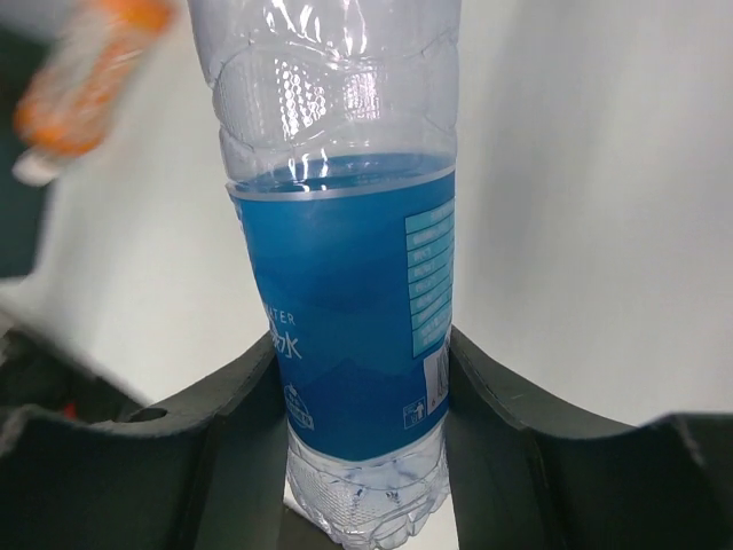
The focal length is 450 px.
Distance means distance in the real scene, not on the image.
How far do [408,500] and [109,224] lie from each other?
1.446 feet

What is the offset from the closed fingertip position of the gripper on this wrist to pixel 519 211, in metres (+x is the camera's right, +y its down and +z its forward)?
(0.093, -0.058, 0.128)

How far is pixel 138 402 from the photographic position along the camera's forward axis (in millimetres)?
439

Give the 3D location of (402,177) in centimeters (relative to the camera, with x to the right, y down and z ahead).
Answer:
(0.6, -2.0, 8.9)

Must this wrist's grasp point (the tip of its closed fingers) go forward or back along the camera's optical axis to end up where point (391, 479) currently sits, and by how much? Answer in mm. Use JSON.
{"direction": "back", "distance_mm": 36}

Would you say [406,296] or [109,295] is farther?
[109,295]

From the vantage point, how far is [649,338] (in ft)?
0.82

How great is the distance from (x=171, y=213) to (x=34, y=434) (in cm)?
40.8

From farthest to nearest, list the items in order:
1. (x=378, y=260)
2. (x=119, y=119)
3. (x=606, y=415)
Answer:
(x=119, y=119) > (x=606, y=415) > (x=378, y=260)

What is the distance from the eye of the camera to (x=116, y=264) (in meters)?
0.44

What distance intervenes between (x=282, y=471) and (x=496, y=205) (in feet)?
0.71

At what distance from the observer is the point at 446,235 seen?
3.93 inches

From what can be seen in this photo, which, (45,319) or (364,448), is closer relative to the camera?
(364,448)

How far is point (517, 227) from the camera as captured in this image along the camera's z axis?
27.9 cm

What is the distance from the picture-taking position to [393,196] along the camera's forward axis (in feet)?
0.29

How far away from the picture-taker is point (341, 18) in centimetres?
7.9

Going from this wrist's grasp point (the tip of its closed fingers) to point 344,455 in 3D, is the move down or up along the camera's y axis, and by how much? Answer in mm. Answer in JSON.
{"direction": "down", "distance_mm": 26}

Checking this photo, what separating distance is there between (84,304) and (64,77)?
8.78 inches

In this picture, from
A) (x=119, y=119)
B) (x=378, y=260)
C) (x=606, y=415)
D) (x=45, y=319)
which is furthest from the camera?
(x=45, y=319)

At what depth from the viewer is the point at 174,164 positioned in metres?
0.40

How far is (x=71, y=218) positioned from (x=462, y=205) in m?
0.42

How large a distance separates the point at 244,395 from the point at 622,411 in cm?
24.8

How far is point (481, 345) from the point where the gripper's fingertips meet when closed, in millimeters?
162

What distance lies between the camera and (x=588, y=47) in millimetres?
257

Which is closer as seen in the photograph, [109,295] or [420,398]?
[420,398]

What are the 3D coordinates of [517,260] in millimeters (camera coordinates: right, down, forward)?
(91, -11, 280)

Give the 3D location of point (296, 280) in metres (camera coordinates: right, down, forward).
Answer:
(-0.016, 0.000, 0.094)
